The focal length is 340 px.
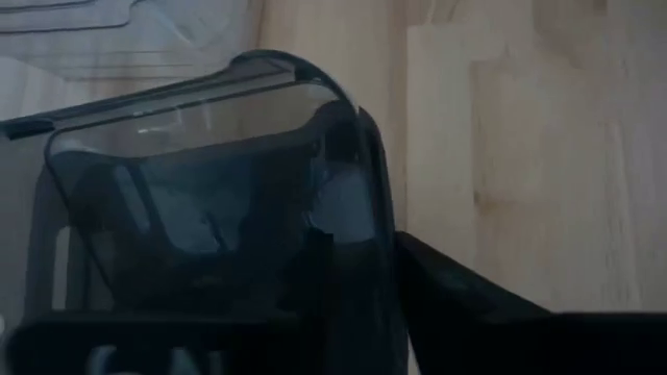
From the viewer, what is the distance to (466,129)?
26.0 centimetres

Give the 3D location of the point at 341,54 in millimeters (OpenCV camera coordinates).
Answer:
(4, -117, 289)

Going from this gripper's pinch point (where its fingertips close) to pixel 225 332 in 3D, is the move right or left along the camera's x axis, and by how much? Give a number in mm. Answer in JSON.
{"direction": "left", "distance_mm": 21}

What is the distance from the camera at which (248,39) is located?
1.006 feet

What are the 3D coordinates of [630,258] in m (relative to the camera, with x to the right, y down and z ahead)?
(0.196, 0.046, 0.223)

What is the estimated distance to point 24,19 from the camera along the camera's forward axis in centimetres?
36.6

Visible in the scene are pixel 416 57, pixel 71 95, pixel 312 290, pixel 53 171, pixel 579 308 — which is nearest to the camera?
pixel 312 290

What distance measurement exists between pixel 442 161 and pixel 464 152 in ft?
0.059

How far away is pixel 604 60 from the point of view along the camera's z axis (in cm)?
24.9

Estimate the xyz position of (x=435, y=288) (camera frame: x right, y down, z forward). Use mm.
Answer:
(21, 21, 73)

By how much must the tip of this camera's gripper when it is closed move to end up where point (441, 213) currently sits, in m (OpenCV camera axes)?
(0.068, -0.002, 0.143)

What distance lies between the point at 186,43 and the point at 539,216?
1.111 ft

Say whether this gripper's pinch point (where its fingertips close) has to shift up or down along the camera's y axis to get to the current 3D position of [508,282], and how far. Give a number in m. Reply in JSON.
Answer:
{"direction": "down", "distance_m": 0.045}

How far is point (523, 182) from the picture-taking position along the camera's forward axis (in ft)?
0.806

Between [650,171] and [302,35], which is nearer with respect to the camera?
[650,171]

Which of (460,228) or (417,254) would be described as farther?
(460,228)

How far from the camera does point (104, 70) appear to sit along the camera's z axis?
331mm

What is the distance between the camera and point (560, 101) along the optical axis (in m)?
0.251

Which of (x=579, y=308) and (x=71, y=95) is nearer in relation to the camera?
(x=579, y=308)

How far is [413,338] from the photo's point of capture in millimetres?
84

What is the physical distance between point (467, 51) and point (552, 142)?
9.6cm

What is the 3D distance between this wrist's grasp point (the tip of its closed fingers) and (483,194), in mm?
172

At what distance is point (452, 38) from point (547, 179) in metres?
0.134

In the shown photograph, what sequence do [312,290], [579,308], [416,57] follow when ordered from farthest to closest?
[416,57], [579,308], [312,290]

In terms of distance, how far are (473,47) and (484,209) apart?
0.132 meters

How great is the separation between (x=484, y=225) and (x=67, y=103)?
0.401 metres

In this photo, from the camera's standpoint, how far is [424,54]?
276mm
